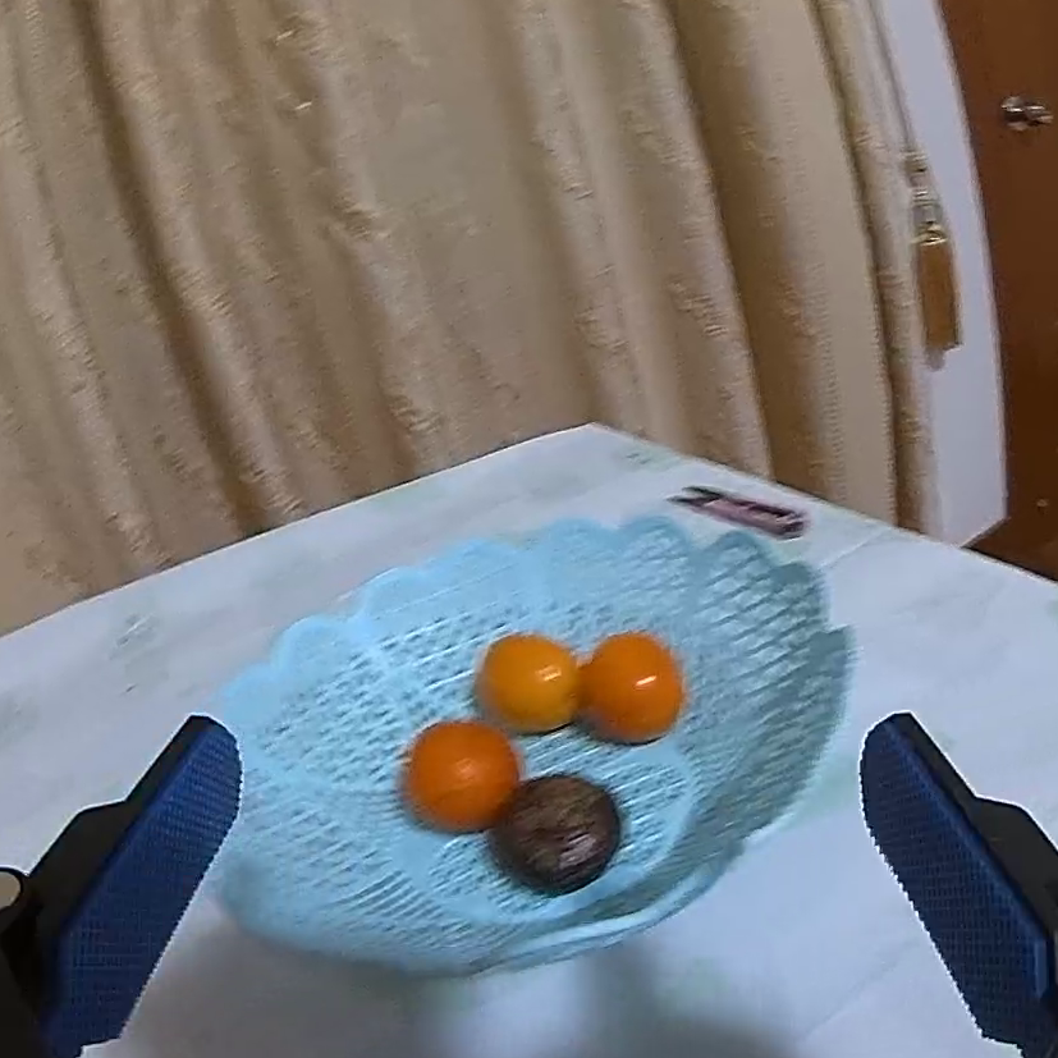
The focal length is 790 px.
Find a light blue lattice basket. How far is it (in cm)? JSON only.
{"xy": [328, 865], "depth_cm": 22.9}
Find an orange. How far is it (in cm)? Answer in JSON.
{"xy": [526, 686], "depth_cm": 27.6}
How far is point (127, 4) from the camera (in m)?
0.51
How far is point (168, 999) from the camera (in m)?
0.20
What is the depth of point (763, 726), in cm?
24.0
